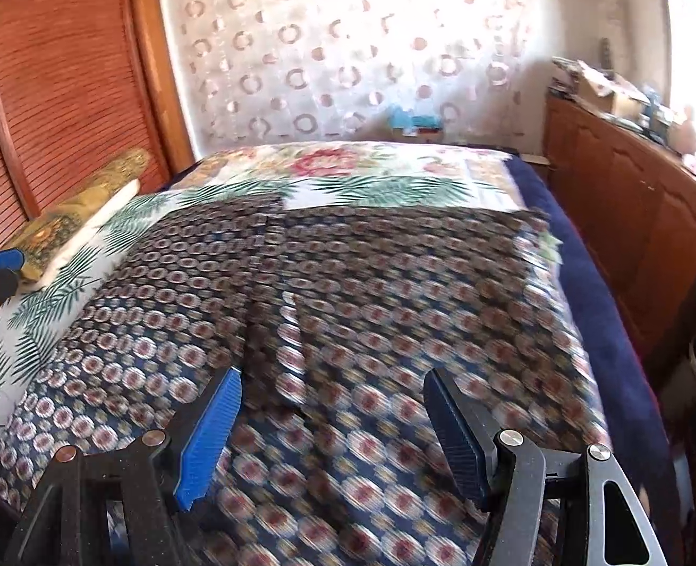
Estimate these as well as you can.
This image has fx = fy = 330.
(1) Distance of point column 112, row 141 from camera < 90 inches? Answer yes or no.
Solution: yes
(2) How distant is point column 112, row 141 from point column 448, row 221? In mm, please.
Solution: Just about 1318 millimeters.
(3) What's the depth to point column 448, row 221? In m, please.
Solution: Close to 0.269 meters.
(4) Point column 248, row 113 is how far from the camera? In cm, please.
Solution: The depth is 205.6 centimeters.
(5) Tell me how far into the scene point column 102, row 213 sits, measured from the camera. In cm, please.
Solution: It's about 40.4 centimeters away.
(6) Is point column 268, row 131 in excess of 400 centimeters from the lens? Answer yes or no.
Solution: no
